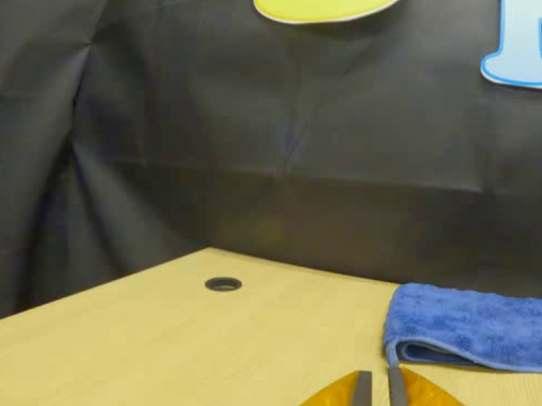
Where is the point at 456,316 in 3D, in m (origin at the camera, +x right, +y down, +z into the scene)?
(0.229, 0.167, 0.387)

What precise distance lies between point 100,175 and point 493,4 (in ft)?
2.775

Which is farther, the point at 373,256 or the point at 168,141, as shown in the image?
the point at 168,141

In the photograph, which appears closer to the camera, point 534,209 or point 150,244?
point 534,209

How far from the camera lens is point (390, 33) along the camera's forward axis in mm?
540

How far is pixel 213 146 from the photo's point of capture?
68.4 cm

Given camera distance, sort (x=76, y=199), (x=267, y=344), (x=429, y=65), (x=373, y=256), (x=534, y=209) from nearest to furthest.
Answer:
1. (x=267, y=344)
2. (x=534, y=209)
3. (x=429, y=65)
4. (x=373, y=256)
5. (x=76, y=199)

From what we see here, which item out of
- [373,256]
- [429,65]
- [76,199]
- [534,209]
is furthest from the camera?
[76,199]

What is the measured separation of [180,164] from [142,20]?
1.249 ft

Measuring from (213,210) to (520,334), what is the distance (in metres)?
0.611

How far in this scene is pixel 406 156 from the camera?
556mm

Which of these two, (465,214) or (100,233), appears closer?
(465,214)

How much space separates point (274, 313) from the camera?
0.480 metres

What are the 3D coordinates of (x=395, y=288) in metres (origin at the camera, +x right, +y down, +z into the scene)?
(0.209, 0.169, 0.573)

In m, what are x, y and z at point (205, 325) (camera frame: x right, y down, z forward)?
(-0.094, 0.174, 0.433)

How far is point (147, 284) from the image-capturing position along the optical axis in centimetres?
56.1

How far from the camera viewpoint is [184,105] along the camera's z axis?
675 millimetres

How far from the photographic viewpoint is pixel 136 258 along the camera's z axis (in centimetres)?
75.8

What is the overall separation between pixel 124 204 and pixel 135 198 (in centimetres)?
3.0

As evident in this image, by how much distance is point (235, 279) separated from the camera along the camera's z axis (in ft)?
2.028

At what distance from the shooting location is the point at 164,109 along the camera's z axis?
0.686 meters

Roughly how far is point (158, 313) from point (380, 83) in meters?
0.536

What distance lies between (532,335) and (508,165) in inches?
12.21
